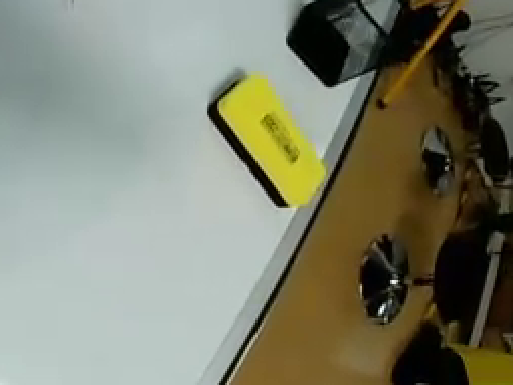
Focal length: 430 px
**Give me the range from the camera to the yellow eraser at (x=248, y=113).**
32.6 cm

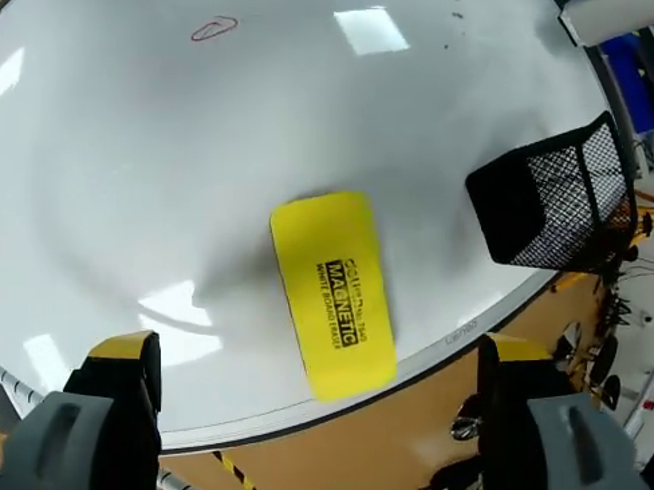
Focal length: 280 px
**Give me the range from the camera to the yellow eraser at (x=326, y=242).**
13.4 cm

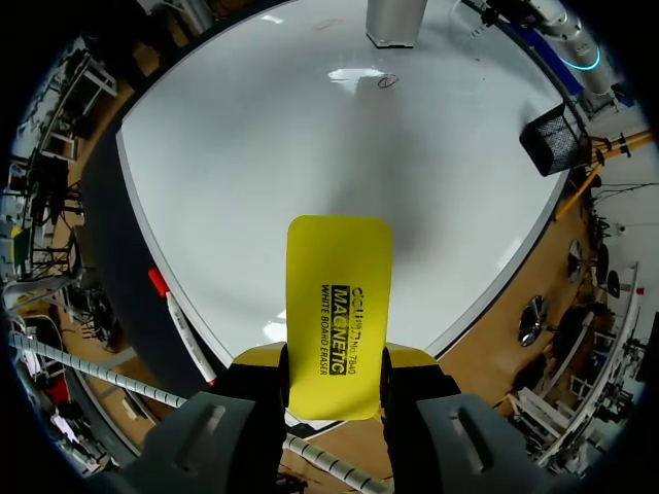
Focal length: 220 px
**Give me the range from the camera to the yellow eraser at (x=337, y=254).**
9.2 cm

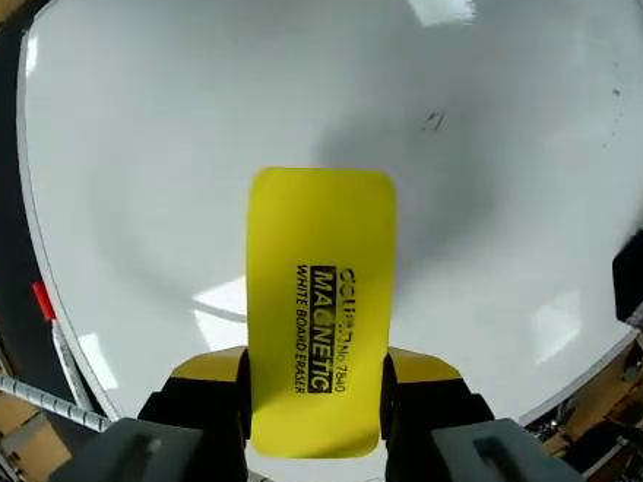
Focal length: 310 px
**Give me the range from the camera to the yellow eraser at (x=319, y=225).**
9.1 cm

